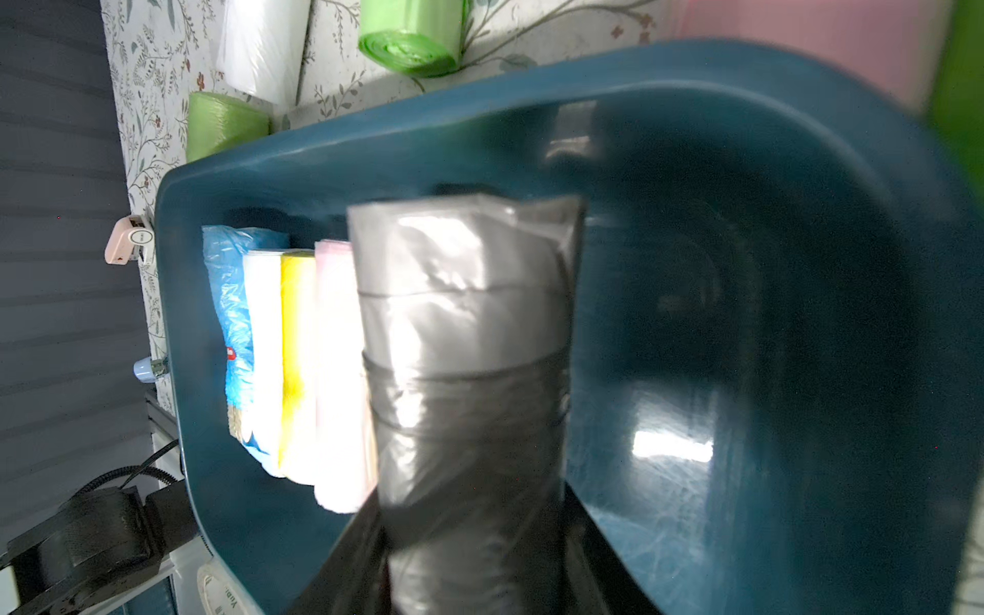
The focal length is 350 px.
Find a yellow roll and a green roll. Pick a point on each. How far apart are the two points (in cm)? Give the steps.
Yellow roll: pixel (299, 274), depth ≈ 19.8 cm
Green roll: pixel (411, 31), depth ≈ 13.7 cm
Offset in the image plane ≈ 11.5 cm
Depth offset = 19.8 - 13.7 = 6.1 cm
Distance = √(offset in the image plane² + depth offset²) = √(11.5² + 6.1²) = 13.0 cm
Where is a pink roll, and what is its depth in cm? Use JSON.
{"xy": [343, 419], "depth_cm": 16.9}
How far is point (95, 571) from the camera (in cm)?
30.2
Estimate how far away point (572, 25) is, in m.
0.14
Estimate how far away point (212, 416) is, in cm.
26.1
